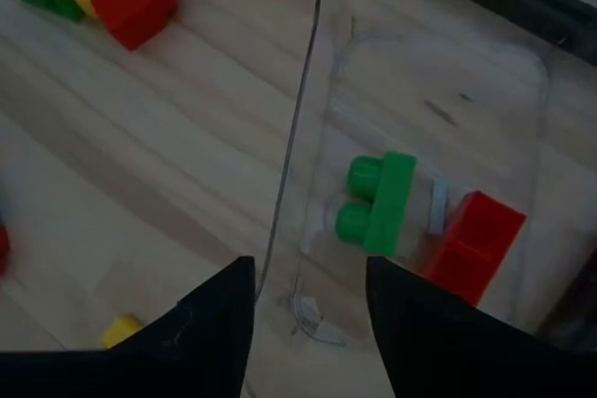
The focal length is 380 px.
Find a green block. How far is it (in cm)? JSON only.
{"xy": [379, 179], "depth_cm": 24.1}
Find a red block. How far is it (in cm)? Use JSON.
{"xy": [480, 234], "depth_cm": 22.3}
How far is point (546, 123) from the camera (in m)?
0.26
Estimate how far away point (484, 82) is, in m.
0.27
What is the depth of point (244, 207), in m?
0.28
